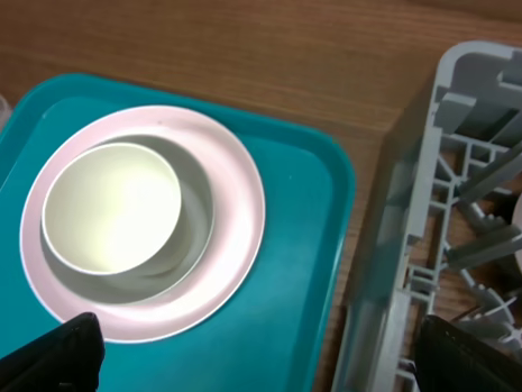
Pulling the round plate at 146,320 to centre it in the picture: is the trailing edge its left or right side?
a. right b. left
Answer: b.
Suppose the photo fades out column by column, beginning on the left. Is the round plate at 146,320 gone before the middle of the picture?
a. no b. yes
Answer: b.
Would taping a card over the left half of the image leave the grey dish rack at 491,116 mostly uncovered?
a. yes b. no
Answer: a.
